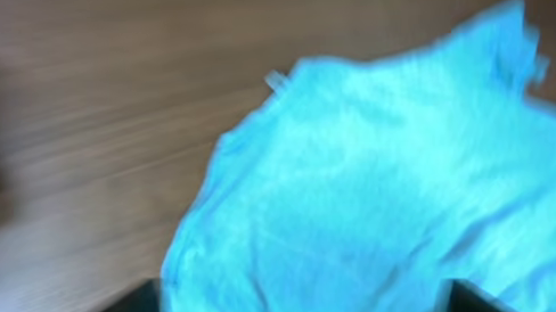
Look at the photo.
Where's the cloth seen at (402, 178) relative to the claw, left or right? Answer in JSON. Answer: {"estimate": "right"}
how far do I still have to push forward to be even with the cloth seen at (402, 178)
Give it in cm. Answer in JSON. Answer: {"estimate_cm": 29.2}
